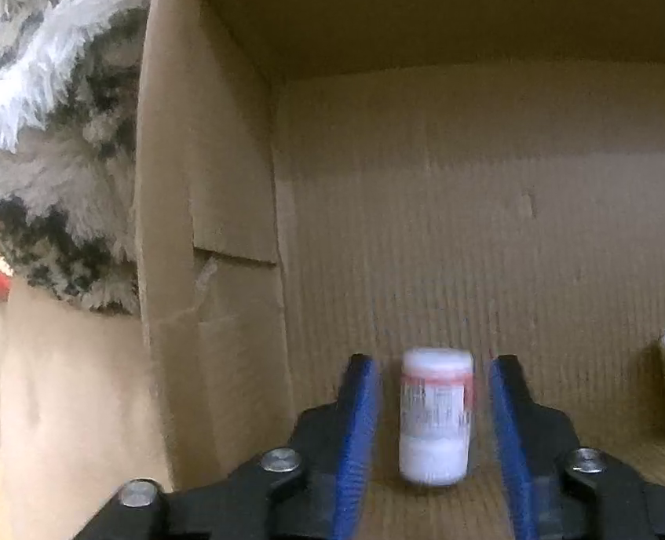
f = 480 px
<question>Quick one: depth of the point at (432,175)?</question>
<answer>Maybe 190 mm.</answer>
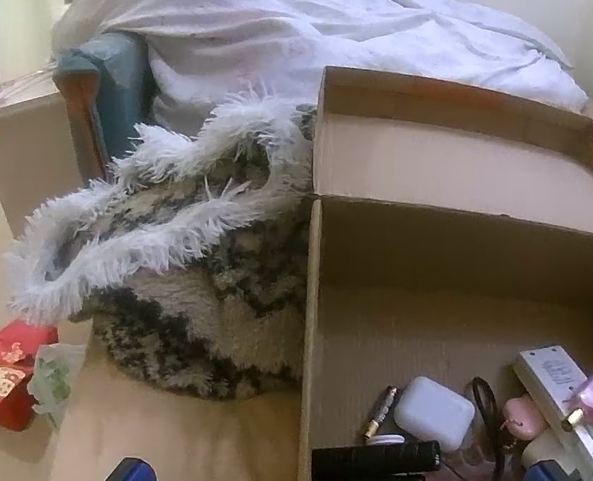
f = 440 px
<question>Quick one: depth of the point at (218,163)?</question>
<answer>Maybe 353 mm.</answer>
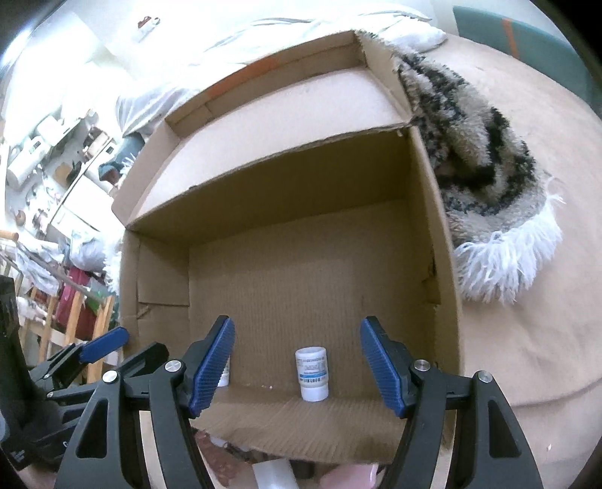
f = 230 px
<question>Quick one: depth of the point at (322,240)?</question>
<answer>Maybe 220 mm.</answer>
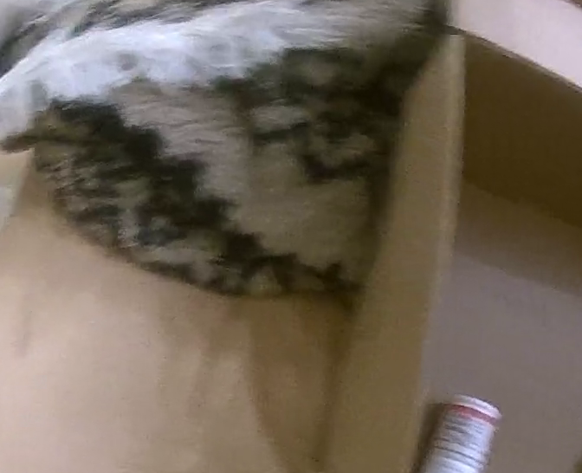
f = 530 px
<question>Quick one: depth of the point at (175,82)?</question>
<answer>Maybe 243 mm.</answer>
